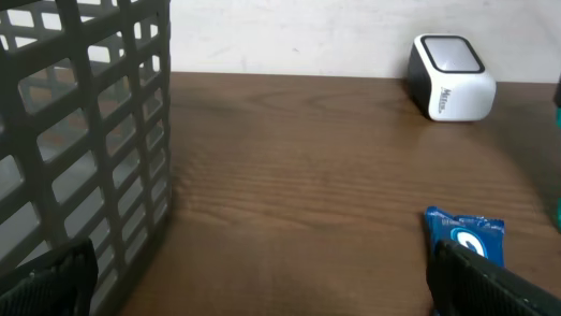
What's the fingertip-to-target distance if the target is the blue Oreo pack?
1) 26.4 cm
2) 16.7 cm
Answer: 1)
